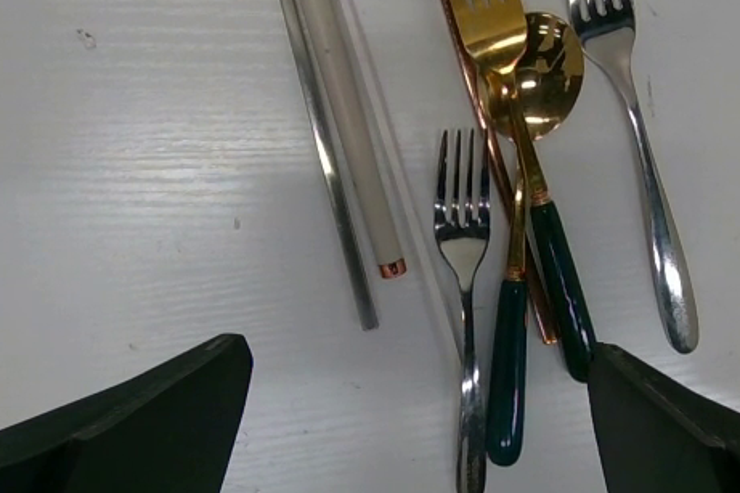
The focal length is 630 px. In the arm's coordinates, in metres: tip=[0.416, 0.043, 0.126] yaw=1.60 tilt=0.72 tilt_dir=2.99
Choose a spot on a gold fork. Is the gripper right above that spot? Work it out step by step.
Gold fork: pixel (491, 16)
Going straight down, the gripper lands at: (385, 277)
Gap right in the image ≈ 0.038 m
Gap up in the image ≈ 0.097 m
Image right, in the arm's axes = (cos(yaw), sin(yaw)) = (cos(1.60), sin(1.60)) = (-0.029, 1.000)
Image up, in the arm's axes = (-sin(yaw), cos(yaw)) = (-1.000, -0.029)
Move = gap right * image right + gap up * image up = 0.038 * (-0.029, 1.000) + 0.097 * (-1.000, -0.029) = (-0.098, 0.035) m
New position = tip + move = (0.416, 0.043) + (-0.098, 0.035) = (0.318, 0.078) m
Distance to move = sqrt((-0.098)^2 + 0.035^2) = 0.104 m
Lined up (within 0.02 m)? 0.104 >= 0.02, so no
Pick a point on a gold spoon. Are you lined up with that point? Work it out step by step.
Gold spoon: pixel (552, 68)
Going straight down, the gripper lands at: (385, 277)
Gap right in the image ≈ 0.059 m
Gap up in the image ≈ 0.079 m
Image right, in the arm's axes = (cos(yaw), sin(yaw)) = (cos(1.60), sin(1.60)) = (-0.029, 1.000)
Image up, in the arm's axes = (-sin(yaw), cos(yaw)) = (-1.000, -0.029)
Move = gap right * image right + gap up * image up = 0.059 * (-0.029, 1.000) + 0.079 * (-1.000, -0.029) = (-0.081, 0.057) m
New position = tip + move = (0.416, 0.043) + (-0.081, 0.057) = (0.335, 0.100) m
Distance to move = sqrt((-0.081)^2 + 0.057^2) = 0.099 m
Lined up (within 0.02 m)? 0.099 >= 0.02, so no
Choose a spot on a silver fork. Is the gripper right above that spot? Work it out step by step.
Silver fork: pixel (602, 13)
Going straight down, the gripper lands at: (385, 277)
Gap right in the image ≈ 0.084 m
Gap up in the image ≈ 0.104 m
Image right, in the arm's axes = (cos(yaw), sin(yaw)) = (cos(1.60), sin(1.60)) = (-0.029, 1.000)
Image up, in the arm's axes = (-sin(yaw), cos(yaw)) = (-1.000, -0.029)
Move = gap right * image right + gap up * image up = 0.084 * (-0.029, 1.000) + 0.104 * (-1.000, -0.029) = (-0.106, 0.081) m
New position = tip + move = (0.416, 0.043) + (-0.106, 0.081) = (0.310, 0.124) m
Distance to move = sqrt((-0.106)^2 + 0.081^2) = 0.133 m
Lined up (within 0.02 m)? 0.133 >= 0.02, so no
